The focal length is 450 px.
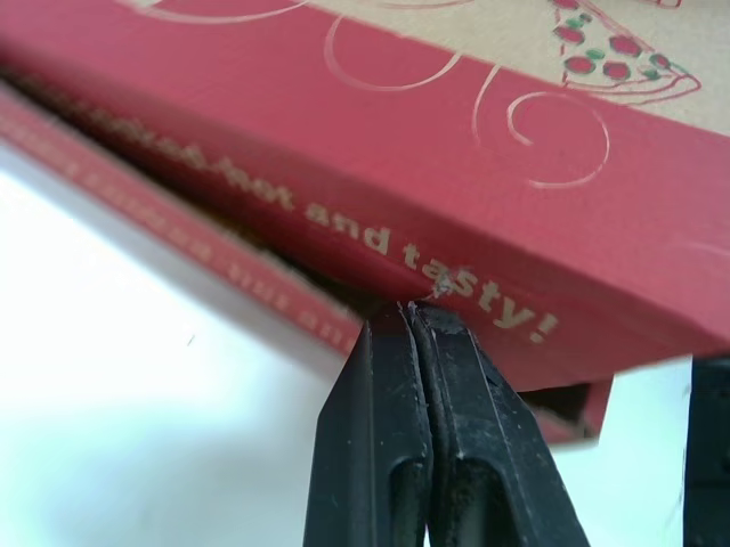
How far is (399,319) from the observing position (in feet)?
0.282

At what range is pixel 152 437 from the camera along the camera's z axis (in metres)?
0.133

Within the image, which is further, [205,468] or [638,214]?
[205,468]

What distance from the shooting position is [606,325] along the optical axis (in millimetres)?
73

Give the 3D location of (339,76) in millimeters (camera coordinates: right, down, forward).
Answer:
(-6, -42, 95)

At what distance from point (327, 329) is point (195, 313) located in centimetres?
6.4

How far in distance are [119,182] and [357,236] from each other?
7.6 cm

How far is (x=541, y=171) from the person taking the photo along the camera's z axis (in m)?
0.080

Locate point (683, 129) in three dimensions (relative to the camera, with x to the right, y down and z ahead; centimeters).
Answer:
(6.2, -2.9, 8.7)

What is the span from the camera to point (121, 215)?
129 mm

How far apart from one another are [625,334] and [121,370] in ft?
0.446

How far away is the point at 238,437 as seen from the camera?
139 millimetres

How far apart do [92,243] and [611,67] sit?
0.519ft

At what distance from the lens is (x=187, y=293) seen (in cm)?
15.0

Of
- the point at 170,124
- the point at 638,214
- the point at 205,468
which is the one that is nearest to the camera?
the point at 638,214

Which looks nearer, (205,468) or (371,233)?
(371,233)

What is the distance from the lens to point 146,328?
0.470 feet

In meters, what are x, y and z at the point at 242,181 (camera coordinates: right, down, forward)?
(-0.027, -0.020, 0.098)

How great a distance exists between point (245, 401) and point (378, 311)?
7.5 cm

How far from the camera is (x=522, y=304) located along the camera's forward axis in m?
0.080

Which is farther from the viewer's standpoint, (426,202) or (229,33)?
(229,33)

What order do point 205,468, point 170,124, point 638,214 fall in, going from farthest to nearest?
1. point 205,468
2. point 170,124
3. point 638,214

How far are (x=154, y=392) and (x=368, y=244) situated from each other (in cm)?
9.2
